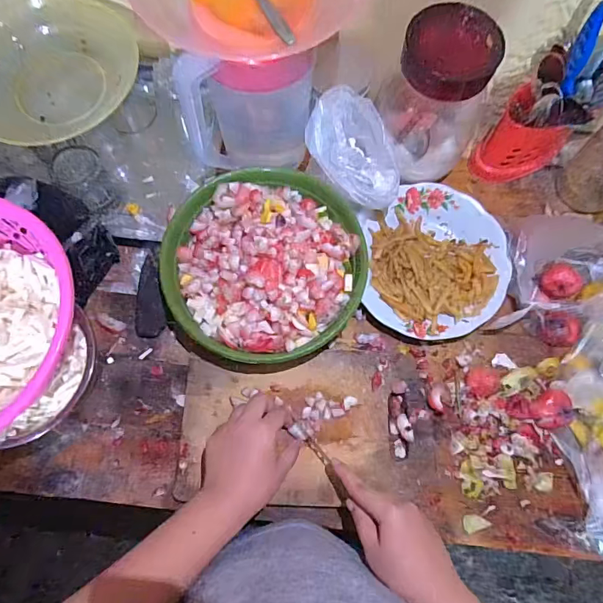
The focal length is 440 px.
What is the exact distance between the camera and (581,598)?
1.17m

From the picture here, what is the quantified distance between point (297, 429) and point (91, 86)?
1.728 ft

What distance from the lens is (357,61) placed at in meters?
0.57

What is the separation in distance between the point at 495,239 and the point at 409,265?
0.411ft

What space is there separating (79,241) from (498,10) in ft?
1.92

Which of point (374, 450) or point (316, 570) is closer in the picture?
point (316, 570)

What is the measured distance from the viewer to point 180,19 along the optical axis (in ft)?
1.39

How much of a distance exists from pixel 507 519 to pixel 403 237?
364mm

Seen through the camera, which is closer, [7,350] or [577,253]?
[7,350]

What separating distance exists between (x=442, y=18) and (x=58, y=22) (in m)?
0.48

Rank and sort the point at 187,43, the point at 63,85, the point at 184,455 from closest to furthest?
the point at 187,43 < the point at 184,455 < the point at 63,85

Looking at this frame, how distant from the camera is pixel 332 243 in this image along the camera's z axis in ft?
1.73

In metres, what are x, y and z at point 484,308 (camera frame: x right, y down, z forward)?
(0.230, 0.009, 0.549)

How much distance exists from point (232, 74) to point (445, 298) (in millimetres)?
355

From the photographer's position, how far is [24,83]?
55.7cm

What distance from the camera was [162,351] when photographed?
566 mm

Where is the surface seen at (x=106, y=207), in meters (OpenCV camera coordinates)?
(-0.260, -0.125, 0.582)

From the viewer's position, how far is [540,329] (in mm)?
562

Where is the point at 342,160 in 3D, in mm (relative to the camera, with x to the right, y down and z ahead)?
(49, -172, 530)

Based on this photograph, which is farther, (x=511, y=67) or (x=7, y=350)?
(x=511, y=67)

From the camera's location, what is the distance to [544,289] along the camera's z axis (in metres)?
0.58

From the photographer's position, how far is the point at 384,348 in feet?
1.86

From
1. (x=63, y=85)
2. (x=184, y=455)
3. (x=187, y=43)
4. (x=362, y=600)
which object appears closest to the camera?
(x=362, y=600)
